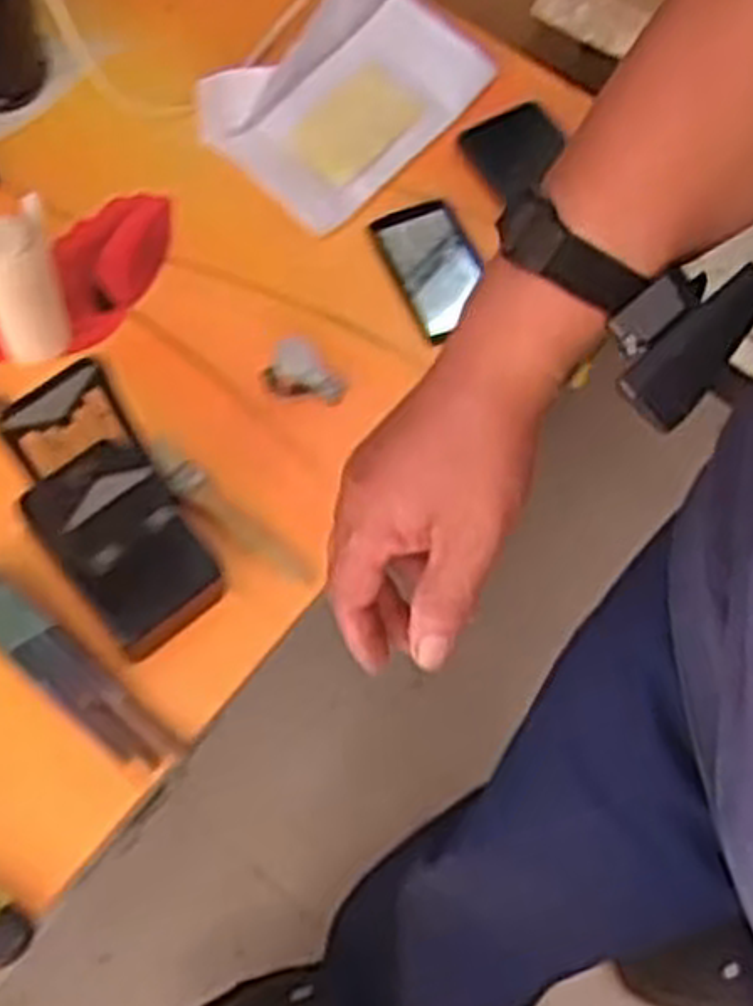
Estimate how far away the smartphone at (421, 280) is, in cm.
92.2
